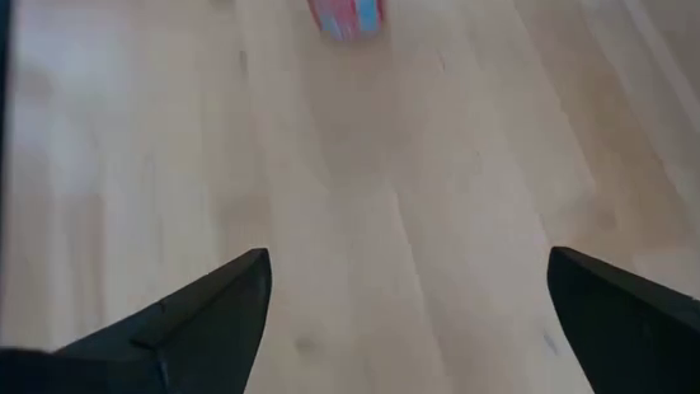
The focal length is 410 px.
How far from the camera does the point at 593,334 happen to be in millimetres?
83

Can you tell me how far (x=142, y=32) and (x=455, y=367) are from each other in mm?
407

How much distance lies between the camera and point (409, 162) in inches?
12.40

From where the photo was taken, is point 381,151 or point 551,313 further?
point 381,151

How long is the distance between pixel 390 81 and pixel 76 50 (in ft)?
1.03

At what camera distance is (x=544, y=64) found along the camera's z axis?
318 mm

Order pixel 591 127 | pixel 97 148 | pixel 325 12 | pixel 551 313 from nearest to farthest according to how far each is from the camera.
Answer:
pixel 551 313, pixel 591 127, pixel 325 12, pixel 97 148

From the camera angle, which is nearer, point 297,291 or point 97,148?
point 297,291

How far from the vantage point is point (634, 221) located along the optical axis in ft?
0.89

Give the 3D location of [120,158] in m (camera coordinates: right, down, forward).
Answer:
(-0.198, -0.033, 0.366)

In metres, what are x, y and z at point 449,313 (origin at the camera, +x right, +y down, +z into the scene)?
(0.067, 0.079, 0.276)

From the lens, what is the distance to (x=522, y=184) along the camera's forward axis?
293mm

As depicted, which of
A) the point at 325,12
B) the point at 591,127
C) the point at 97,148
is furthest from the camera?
the point at 97,148

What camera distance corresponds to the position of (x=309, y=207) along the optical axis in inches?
12.55

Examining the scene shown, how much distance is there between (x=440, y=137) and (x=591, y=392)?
7.77 inches

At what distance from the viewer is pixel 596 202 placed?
0.916ft

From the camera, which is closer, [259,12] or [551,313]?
[551,313]

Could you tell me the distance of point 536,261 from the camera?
0.28 metres

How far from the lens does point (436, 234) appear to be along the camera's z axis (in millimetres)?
294

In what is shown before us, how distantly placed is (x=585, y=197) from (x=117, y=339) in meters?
0.30

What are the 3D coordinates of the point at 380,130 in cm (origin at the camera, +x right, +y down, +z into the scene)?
(2.5, -5.3, 32.7)

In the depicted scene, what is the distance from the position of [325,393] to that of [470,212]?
15.9cm

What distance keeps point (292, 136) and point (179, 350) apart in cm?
28.4
